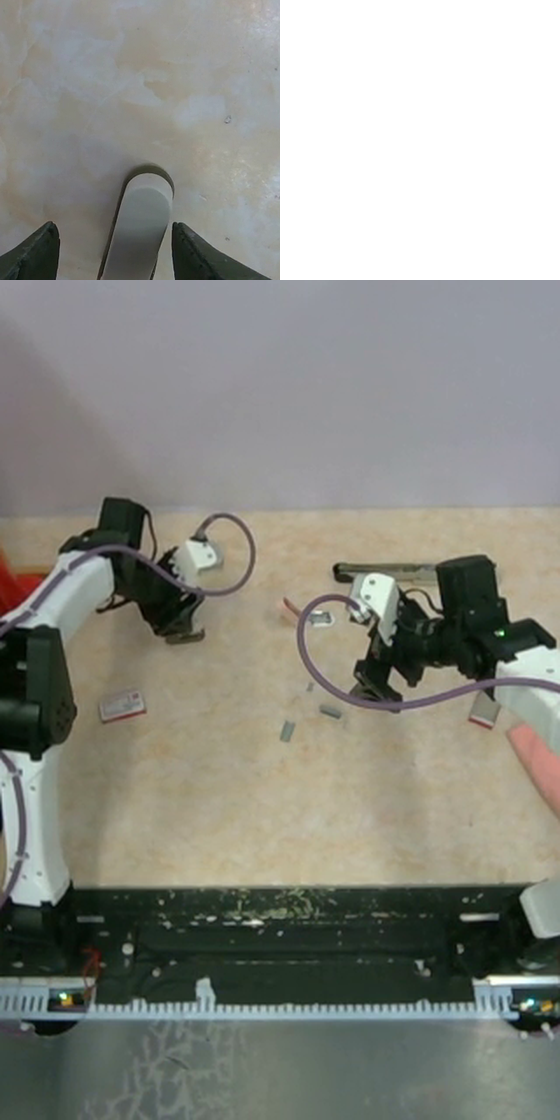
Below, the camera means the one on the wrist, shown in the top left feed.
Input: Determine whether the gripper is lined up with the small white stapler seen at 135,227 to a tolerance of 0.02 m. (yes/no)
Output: Yes
